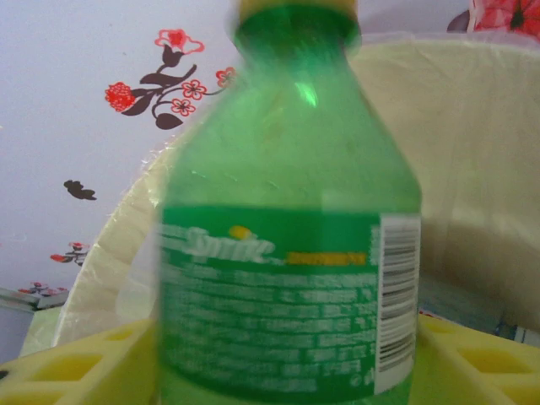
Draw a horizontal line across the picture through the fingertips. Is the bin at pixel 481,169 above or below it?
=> Above
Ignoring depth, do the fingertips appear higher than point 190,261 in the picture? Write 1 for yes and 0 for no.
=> 0
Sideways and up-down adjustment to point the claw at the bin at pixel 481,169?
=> 11.6 cm to the right, 1.2 cm up
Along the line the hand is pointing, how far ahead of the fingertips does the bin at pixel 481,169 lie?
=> About 10.6 cm
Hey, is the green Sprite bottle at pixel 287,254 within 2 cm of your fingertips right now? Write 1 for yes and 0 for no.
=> 0
